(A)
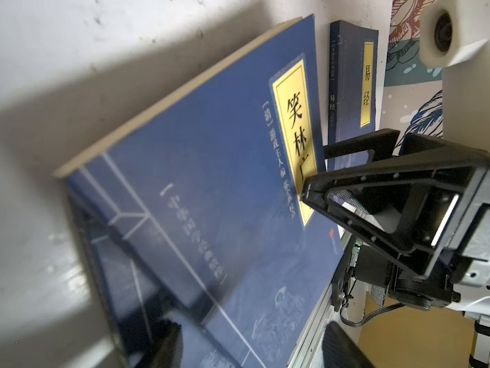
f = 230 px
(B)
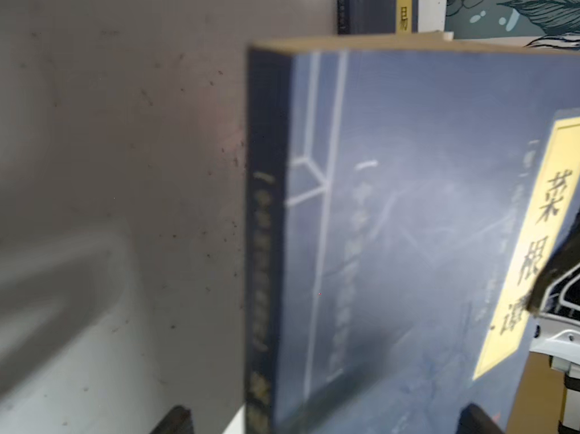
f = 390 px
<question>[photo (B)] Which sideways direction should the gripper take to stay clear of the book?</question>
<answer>left</answer>
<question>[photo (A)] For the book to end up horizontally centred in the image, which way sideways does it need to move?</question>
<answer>left</answer>
